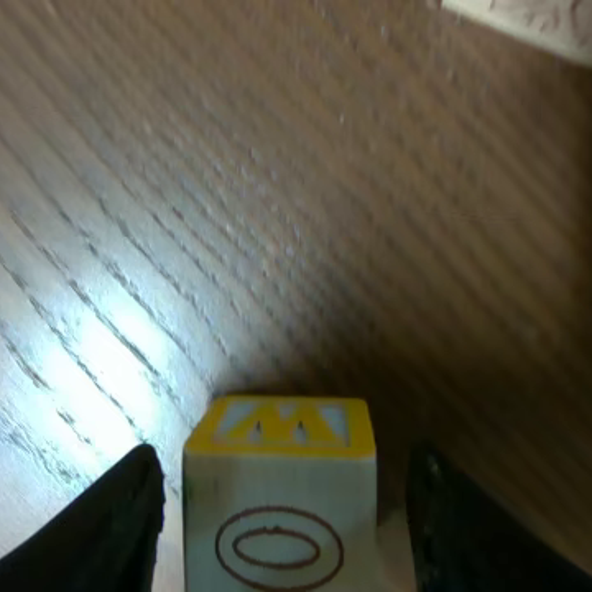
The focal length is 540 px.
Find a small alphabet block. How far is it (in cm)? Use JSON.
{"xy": [282, 499], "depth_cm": 8.0}
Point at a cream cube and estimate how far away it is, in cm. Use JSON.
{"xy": [587, 30], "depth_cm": 9.5}
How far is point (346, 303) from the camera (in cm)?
10.5
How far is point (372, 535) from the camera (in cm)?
7.9
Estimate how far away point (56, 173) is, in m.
0.11
